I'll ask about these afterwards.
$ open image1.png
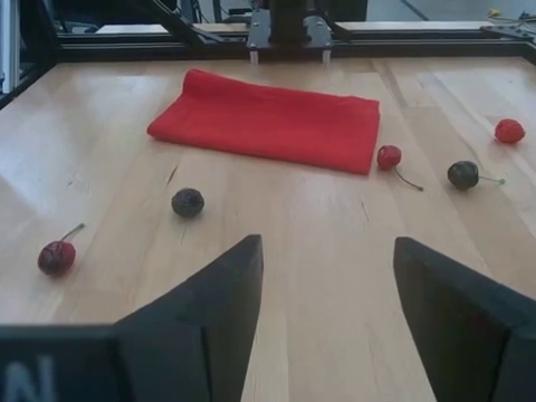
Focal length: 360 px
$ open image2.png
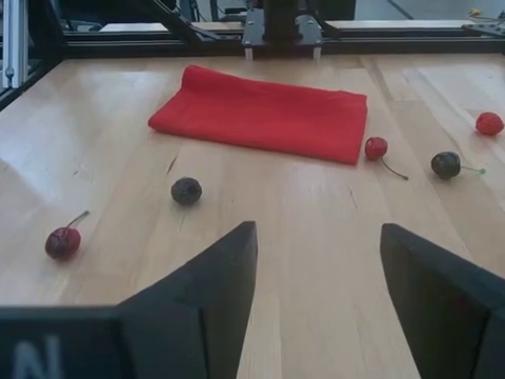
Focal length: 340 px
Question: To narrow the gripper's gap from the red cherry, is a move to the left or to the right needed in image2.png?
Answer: right

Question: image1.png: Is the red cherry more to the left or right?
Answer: right

